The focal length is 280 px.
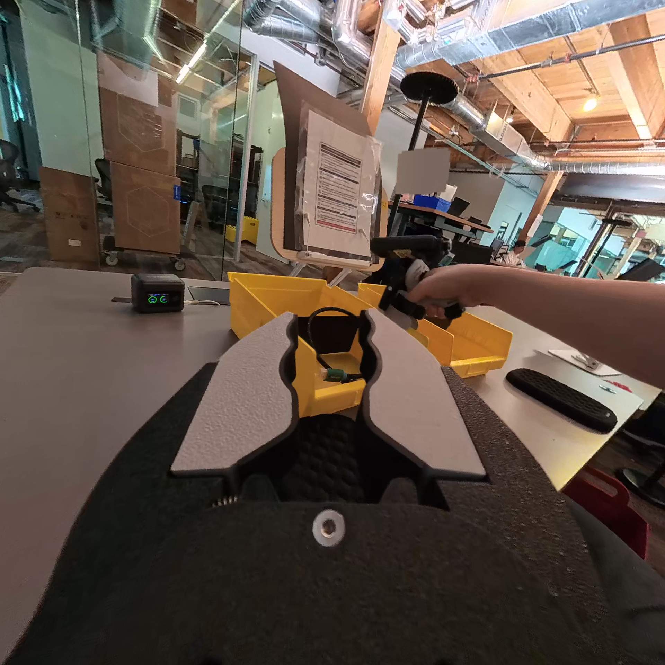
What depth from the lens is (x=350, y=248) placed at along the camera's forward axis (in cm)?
70.5

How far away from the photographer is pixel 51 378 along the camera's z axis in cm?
30.3

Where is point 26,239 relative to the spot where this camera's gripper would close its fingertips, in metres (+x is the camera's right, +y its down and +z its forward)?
(-3.179, -0.959, 2.759)

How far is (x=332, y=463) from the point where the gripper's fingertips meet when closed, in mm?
185

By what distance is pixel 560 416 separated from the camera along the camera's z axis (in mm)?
514

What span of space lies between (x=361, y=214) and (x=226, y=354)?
70.2cm

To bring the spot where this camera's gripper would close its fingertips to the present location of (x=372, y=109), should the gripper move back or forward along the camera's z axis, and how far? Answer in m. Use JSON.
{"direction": "forward", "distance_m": 2.799}

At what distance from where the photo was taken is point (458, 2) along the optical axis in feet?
7.80

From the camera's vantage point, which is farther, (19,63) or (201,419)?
(19,63)

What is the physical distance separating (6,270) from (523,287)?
3309 mm

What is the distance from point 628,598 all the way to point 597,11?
330.4 cm

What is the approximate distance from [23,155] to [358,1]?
5263mm

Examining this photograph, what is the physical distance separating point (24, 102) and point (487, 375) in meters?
6.99

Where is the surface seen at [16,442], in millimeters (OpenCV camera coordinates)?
(-263, 92, 232)

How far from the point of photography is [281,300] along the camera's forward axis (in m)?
0.54

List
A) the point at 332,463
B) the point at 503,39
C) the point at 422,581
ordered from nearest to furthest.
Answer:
the point at 422,581 < the point at 332,463 < the point at 503,39

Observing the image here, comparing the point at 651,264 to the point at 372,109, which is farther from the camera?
the point at 372,109

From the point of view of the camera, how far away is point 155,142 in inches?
97.15

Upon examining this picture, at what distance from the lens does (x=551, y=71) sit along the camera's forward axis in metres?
3.94

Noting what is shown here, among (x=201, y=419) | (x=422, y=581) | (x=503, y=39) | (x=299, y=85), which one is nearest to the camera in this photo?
(x=422, y=581)

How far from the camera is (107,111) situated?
223.1 cm

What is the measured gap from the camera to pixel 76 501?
0.20 m

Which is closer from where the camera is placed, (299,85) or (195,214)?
(299,85)

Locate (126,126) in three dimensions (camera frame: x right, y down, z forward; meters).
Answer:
(-1.714, -1.717, 2.323)

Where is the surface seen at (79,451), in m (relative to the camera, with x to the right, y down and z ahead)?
(-0.216, 0.101, 0.238)

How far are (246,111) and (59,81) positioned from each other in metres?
2.90

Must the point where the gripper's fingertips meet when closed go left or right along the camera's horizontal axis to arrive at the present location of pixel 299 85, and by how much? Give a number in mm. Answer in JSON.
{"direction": "left", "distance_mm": 74}
